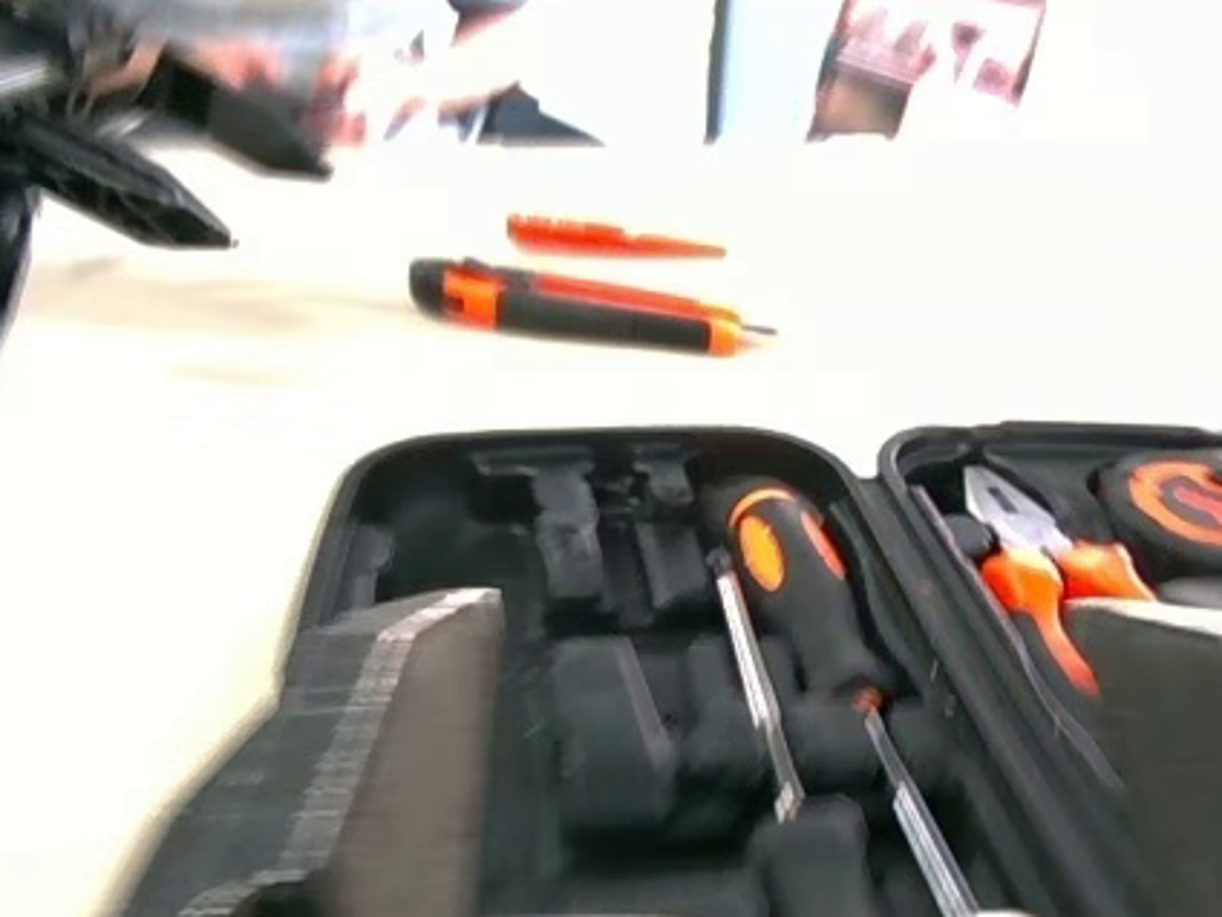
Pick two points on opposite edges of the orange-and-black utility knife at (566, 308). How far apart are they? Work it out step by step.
Physical size ≈ 12.8 cm
Endpoints: (410, 282), (743, 338)
Size in the image = sqrt((743 - 410)^2 + (338 - 282)^2) = 338 px
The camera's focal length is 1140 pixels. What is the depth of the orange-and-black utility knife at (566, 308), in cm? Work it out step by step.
Depth = focal length * physical size / size in the image = 1140 * 12.8 / 338 = 43.2 cm
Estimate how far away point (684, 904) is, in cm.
20.0
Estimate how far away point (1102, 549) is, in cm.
28.4
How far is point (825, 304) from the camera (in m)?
0.495
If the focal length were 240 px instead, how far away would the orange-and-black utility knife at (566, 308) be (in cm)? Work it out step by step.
Depth = focal length * physical size / size in the image = 240 * 12.8 / 338 = 9.1 cm
